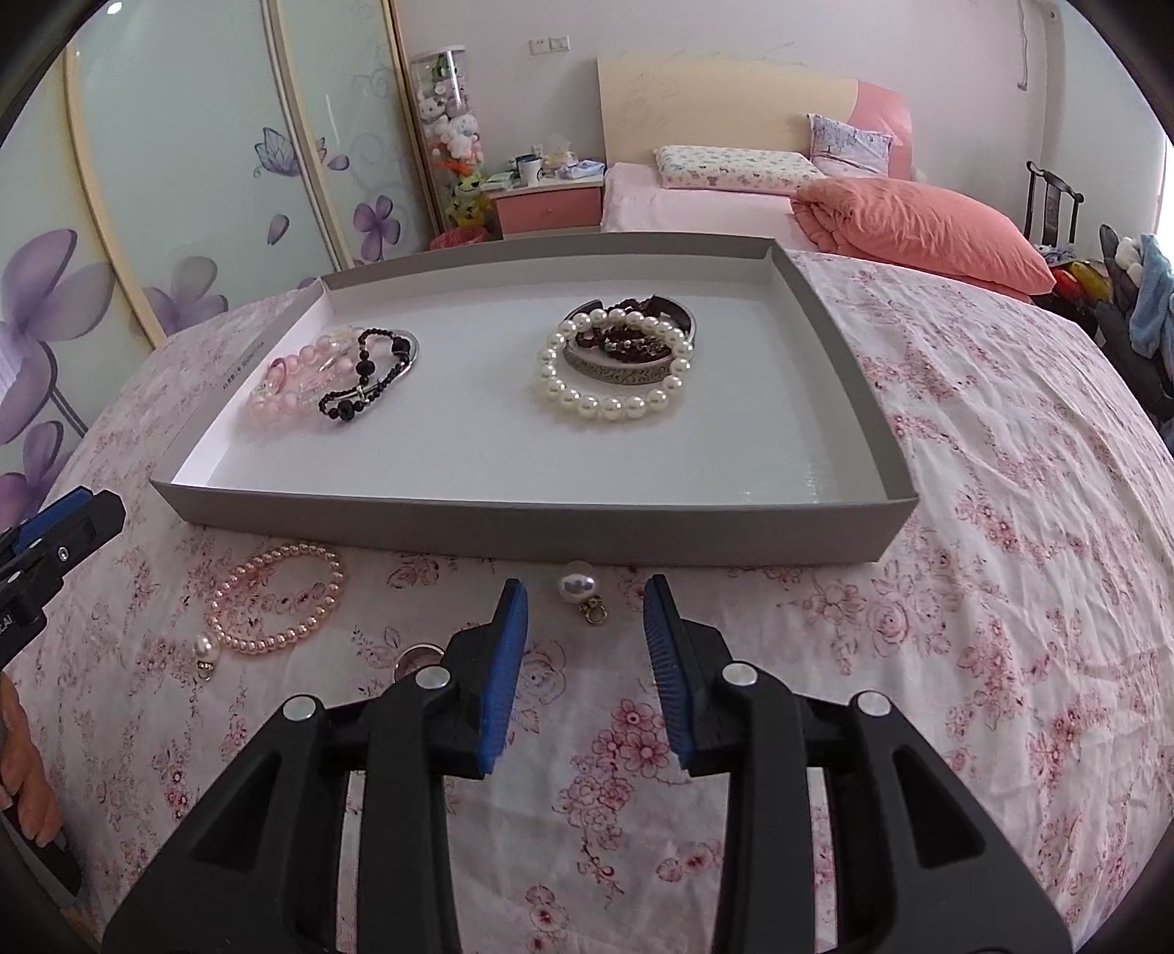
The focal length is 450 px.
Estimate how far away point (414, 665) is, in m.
0.125
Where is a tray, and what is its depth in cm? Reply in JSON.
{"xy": [776, 461], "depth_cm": 16.3}
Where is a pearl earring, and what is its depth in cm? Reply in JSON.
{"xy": [577, 581], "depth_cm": 13.3}
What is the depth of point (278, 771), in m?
0.049
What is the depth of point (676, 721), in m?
0.074
